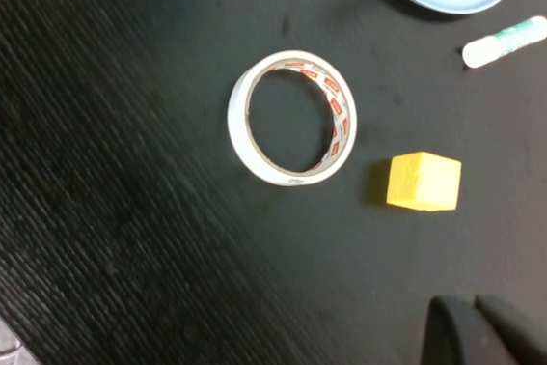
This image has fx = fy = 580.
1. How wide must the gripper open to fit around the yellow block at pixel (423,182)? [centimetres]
To grasp the yellow block at pixel (423,182), the gripper must open about 5.5 centimetres.
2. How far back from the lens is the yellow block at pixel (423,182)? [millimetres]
In this image, the depth of the yellow block at pixel (423,182) is roughly 449 millimetres.
